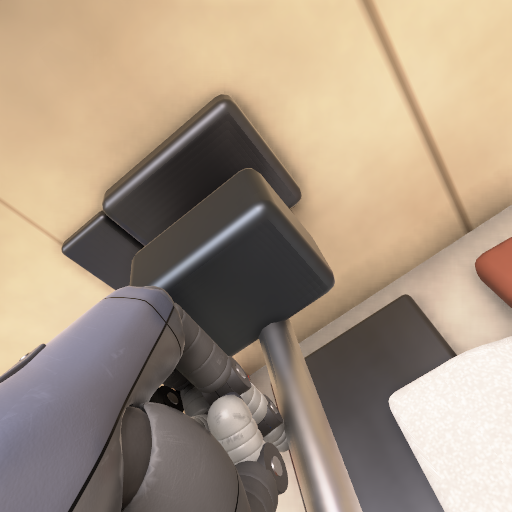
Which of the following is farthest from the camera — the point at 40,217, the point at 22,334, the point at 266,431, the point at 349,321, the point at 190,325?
the point at 349,321

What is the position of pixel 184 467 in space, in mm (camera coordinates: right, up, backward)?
(-16, -48, -90)

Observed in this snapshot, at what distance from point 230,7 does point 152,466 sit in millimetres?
226

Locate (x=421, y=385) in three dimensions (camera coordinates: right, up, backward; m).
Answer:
(0.110, -0.086, -0.264)

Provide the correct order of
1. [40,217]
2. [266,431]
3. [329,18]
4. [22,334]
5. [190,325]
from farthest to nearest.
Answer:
[22,334], [40,217], [329,18], [266,431], [190,325]

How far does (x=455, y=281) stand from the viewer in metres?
0.33

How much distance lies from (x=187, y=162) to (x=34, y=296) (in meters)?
0.16

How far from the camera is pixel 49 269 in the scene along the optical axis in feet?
0.95

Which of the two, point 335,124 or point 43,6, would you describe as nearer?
point 43,6

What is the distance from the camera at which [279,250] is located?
0.19 meters

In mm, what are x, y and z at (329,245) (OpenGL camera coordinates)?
(61, 9, -328)

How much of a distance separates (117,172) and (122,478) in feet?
0.70

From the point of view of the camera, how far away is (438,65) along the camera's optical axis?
260mm

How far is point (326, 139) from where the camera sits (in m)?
0.27

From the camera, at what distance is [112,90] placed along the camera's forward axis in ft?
0.76

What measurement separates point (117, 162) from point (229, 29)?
0.345ft

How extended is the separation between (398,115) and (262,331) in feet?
0.59

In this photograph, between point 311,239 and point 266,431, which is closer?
point 266,431

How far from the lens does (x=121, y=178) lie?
259mm

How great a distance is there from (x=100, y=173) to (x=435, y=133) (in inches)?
9.29

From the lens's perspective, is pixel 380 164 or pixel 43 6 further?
pixel 380 164

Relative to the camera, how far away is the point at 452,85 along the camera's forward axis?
27.0 cm

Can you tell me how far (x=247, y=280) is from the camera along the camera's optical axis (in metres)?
0.19
